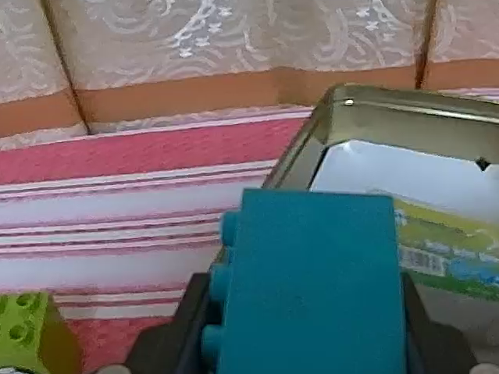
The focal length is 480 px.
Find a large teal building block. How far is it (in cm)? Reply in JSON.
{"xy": [306, 353], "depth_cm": 9.0}
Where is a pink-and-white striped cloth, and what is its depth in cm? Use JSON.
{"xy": [59, 208], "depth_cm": 26.8}
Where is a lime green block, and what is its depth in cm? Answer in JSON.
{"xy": [24, 349], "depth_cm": 14.1}
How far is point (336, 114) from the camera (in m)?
0.281
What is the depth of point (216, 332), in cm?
9.4
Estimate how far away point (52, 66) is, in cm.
31.2
